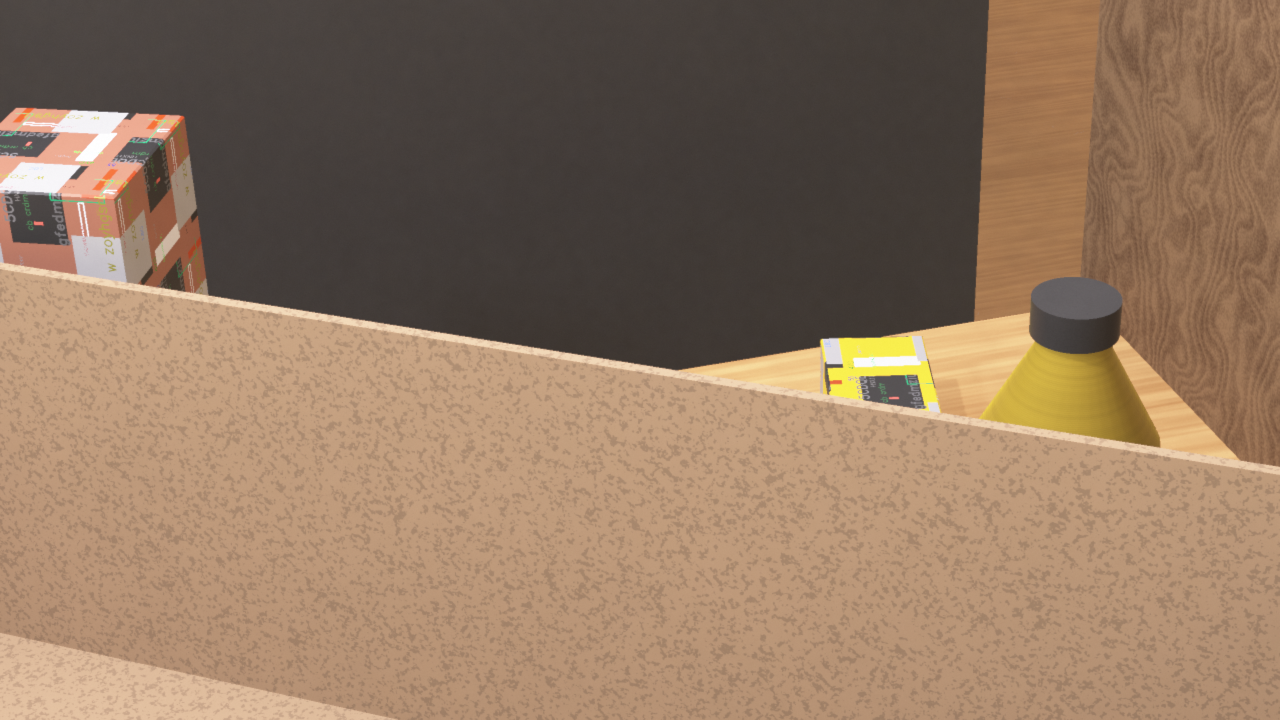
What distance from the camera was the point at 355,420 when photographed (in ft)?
2.673

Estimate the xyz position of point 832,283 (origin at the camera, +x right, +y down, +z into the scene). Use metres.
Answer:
(0.108, -0.043, 1.323)

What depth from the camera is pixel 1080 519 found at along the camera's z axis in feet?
2.395

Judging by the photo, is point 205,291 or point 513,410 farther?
point 205,291

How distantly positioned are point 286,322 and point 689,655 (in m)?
0.179

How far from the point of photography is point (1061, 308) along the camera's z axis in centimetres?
77.5

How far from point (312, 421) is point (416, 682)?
0.111 metres

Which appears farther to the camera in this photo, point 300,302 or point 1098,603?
point 300,302

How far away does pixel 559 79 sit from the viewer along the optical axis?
1.218 meters

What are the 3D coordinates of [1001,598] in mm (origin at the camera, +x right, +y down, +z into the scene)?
(116, 76, 754)

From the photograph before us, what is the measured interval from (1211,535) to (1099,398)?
7.9 cm

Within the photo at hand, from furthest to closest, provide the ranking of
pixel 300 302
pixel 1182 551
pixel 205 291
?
pixel 300 302 → pixel 205 291 → pixel 1182 551

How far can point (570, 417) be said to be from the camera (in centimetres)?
78.1

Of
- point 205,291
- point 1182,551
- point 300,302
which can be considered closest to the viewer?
point 1182,551

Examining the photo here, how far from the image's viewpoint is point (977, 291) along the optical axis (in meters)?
2.932

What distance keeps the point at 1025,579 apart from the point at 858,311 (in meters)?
0.596

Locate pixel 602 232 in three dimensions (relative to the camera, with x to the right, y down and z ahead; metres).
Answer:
(-0.020, -0.069, 1.267)

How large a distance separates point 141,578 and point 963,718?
0.316 metres

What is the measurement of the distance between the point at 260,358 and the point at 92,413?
0.268 feet

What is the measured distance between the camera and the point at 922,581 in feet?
2.501

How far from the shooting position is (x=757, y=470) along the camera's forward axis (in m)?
0.764

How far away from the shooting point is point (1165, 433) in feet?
3.420
